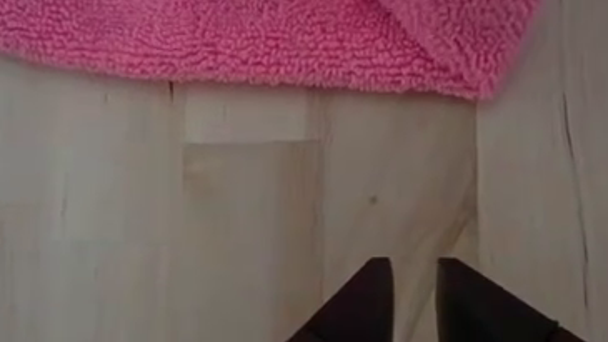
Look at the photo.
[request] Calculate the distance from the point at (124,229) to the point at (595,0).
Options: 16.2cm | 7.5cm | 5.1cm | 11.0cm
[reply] 16.2cm
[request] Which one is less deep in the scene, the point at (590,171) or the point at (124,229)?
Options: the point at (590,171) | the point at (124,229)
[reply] the point at (590,171)
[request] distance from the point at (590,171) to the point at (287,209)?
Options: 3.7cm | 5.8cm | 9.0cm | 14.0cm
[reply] 9.0cm
